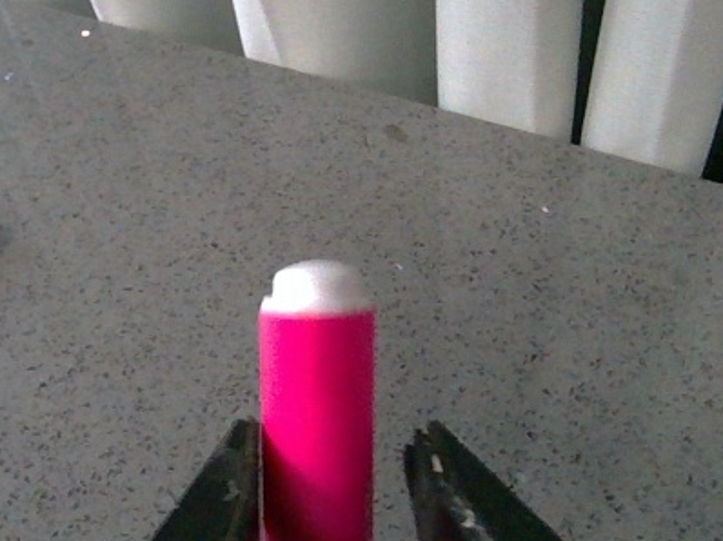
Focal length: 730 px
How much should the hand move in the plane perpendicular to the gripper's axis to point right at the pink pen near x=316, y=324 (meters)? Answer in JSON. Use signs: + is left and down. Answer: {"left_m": 0.001, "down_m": -0.022}
